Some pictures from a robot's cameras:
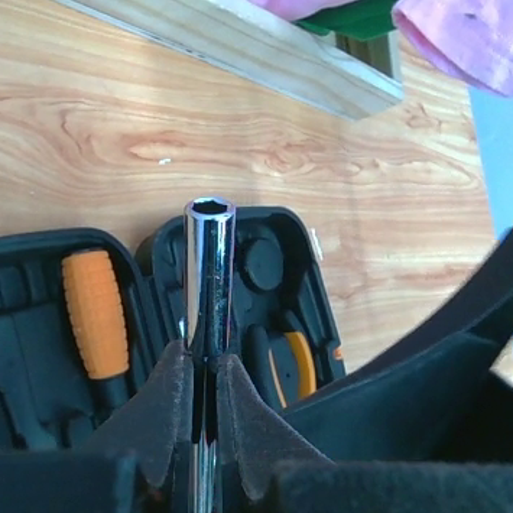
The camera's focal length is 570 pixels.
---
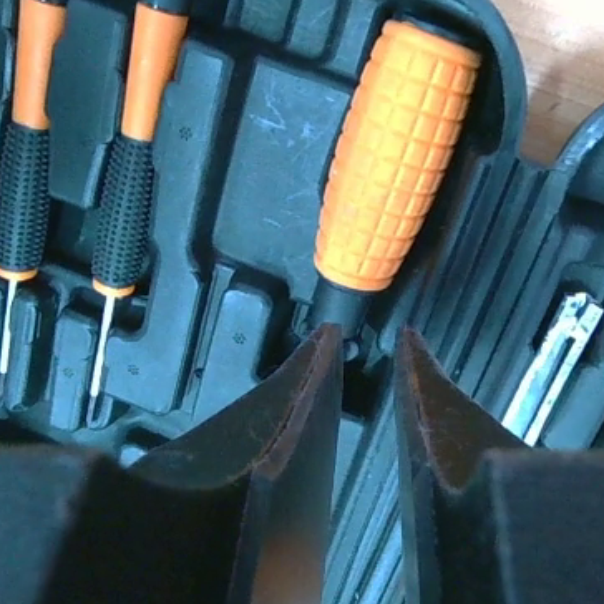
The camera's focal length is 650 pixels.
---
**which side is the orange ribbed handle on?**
right

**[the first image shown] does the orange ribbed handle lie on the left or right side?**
left

